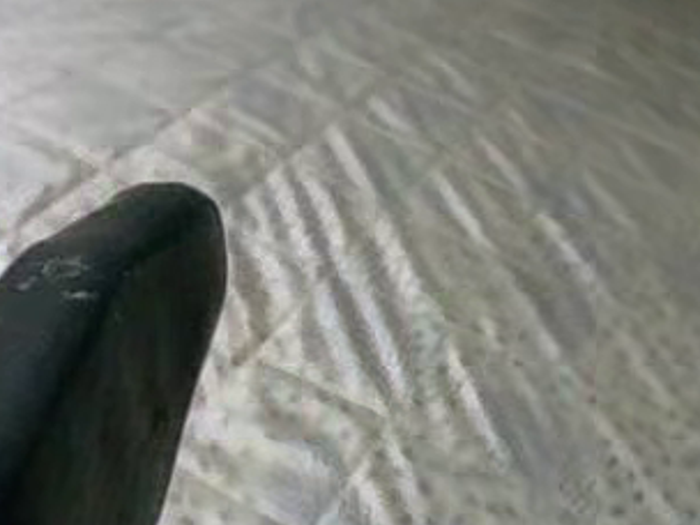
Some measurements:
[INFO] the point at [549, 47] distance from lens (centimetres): 98.4
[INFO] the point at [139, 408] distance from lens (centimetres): 8.4
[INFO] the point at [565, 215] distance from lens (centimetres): 75.8
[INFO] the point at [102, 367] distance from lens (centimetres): 7.4
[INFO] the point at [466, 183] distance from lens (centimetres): 76.5
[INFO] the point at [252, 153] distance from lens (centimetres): 74.4
